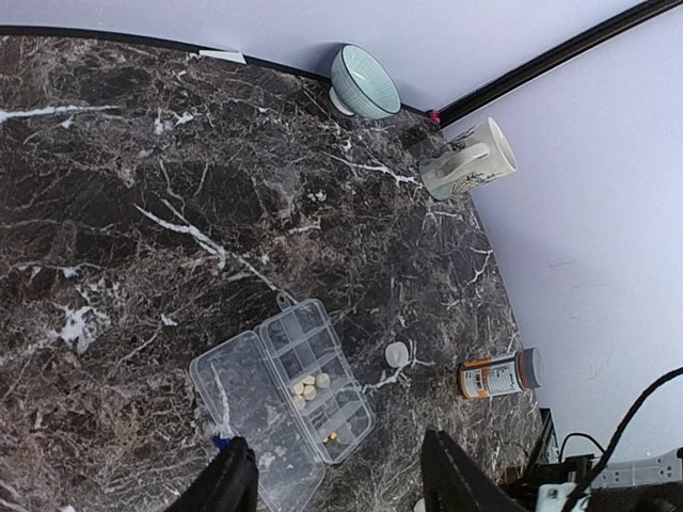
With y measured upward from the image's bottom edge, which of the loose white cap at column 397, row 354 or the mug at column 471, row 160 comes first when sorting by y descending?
The mug.

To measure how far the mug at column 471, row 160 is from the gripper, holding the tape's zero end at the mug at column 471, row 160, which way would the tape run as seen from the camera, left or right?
Left.

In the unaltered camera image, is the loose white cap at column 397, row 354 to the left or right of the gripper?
Right.

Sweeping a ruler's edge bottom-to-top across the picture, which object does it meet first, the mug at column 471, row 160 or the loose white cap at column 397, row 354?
The loose white cap.

